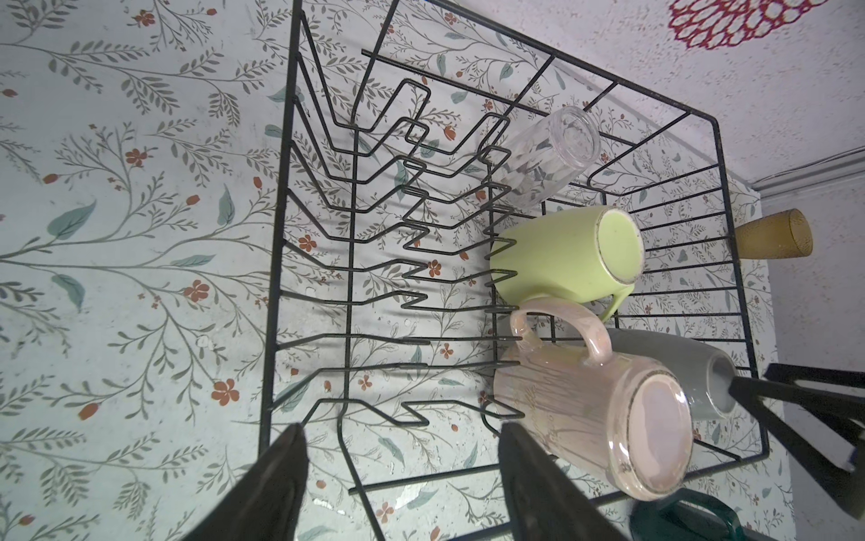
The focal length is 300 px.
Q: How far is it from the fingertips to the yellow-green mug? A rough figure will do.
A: 20 cm
